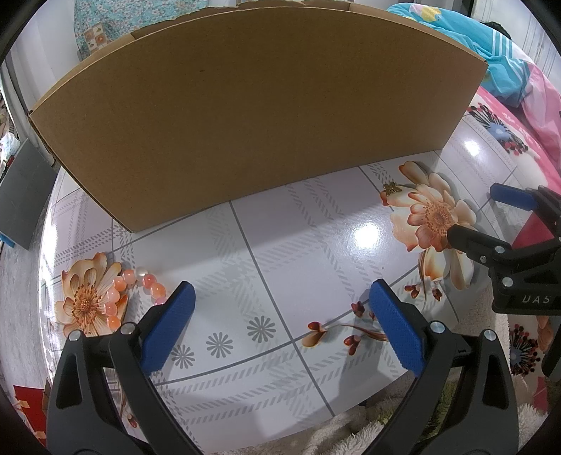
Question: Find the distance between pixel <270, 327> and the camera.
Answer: about 10.7 cm

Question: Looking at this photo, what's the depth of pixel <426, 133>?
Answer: about 13.9 cm

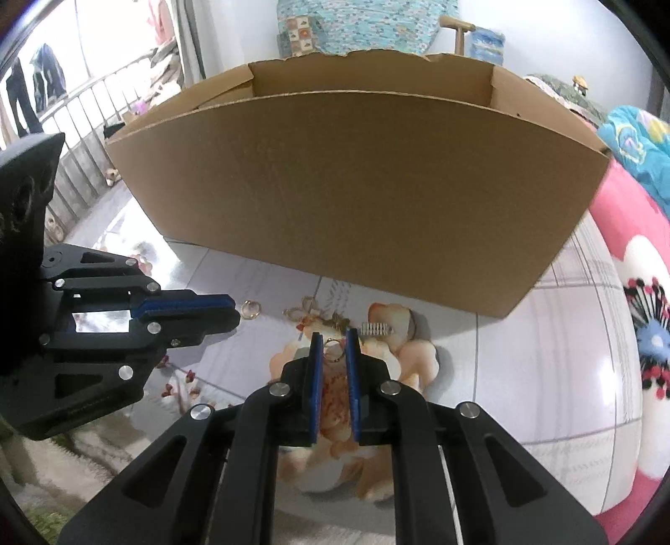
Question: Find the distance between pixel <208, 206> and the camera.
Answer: about 13.8 cm

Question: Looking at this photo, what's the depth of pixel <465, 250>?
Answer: about 9.9 cm

